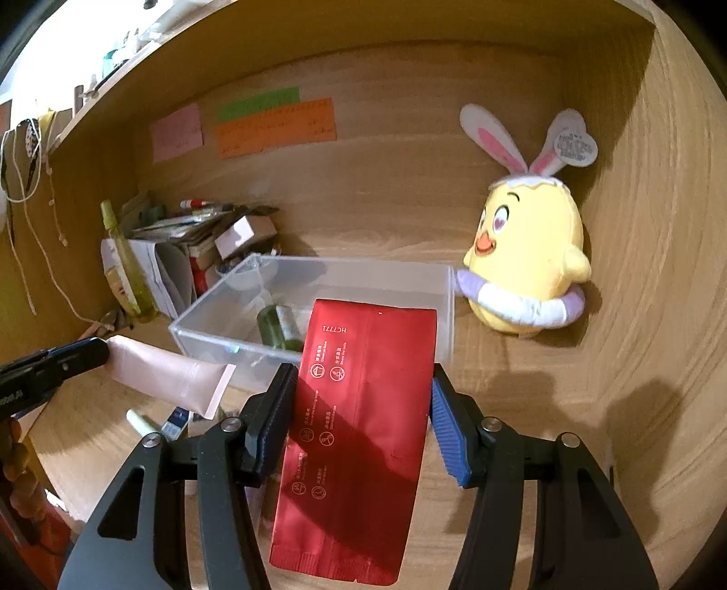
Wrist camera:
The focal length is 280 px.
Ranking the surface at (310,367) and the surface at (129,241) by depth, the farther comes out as the surface at (129,241).
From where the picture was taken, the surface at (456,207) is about 360 mm away.
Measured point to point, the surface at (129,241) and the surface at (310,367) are 426 mm apart.
